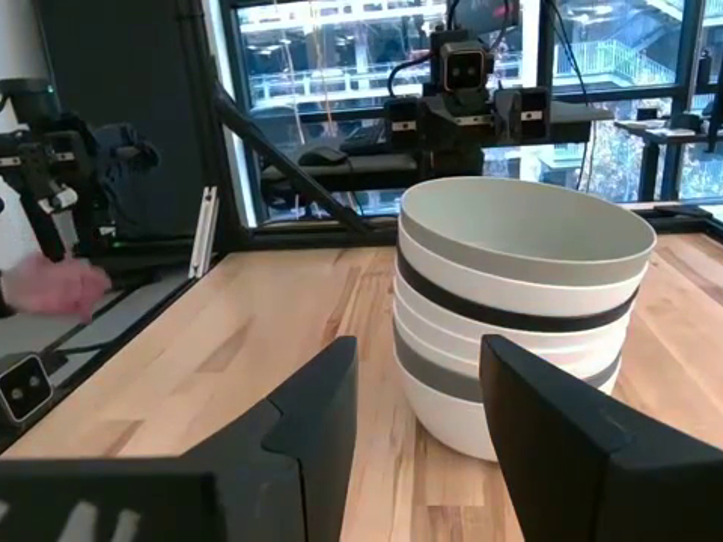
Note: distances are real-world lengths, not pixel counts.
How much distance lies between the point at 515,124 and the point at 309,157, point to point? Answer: 68.3cm
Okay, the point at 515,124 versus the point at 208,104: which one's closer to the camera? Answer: the point at 515,124
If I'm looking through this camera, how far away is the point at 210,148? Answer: 73.8cm
